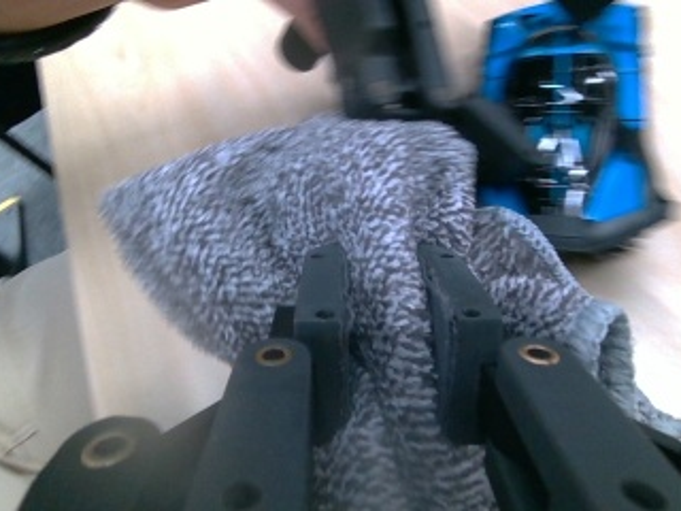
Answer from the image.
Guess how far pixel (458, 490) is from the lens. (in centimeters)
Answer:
7.7 cm
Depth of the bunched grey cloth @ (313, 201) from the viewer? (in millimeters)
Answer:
100 mm
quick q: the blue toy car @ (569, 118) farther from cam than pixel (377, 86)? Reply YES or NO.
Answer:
YES
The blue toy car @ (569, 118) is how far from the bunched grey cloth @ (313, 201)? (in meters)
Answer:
0.128 m
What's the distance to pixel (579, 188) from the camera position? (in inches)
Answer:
6.5 in
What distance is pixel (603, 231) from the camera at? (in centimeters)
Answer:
15.1 cm
